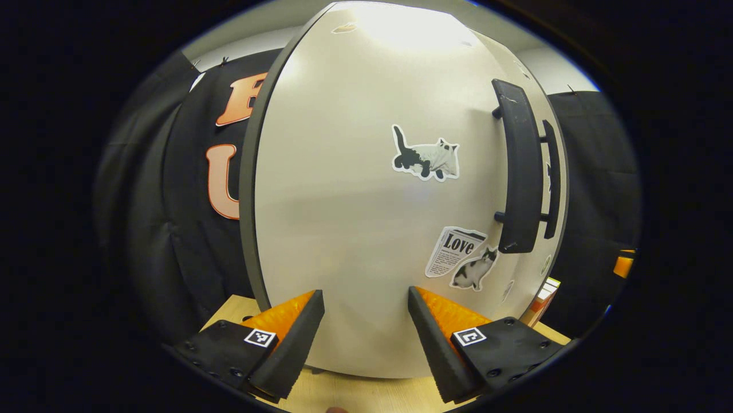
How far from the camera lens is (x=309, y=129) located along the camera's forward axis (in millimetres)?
143

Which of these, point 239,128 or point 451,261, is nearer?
point 451,261

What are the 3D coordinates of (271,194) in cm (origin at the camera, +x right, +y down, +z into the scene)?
(-8.4, -1.5, 14.9)

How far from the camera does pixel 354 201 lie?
0.151 m

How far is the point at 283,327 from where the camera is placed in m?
0.080

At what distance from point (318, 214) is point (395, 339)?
19.7cm

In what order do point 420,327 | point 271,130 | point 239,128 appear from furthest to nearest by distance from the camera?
point 239,128 > point 271,130 > point 420,327

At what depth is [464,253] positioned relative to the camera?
0.158 m

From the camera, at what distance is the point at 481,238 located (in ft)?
0.512

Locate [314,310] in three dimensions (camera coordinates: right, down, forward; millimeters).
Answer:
(-40, 89, 118)

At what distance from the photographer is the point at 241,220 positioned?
15.0 centimetres

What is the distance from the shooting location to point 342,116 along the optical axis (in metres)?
0.142

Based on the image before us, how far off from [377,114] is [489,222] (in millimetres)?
159

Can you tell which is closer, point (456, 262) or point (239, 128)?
point (456, 262)

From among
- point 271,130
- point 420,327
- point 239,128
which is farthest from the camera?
point 239,128

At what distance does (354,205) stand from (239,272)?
84.5cm

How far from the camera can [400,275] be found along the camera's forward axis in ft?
0.523

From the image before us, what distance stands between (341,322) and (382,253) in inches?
4.22

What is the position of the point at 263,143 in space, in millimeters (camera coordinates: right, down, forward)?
(-96, -69, 143)

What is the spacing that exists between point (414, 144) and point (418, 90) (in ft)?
0.226

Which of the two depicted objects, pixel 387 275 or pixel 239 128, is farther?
pixel 239 128

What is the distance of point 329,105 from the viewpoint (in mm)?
141

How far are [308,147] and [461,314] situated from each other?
0.622 feet
